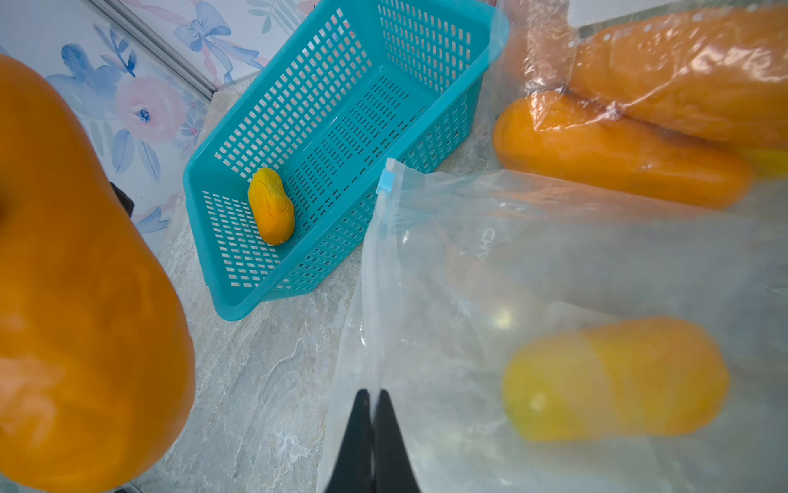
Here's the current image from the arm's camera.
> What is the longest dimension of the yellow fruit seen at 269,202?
0.114 m
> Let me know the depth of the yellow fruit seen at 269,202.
0.377 m
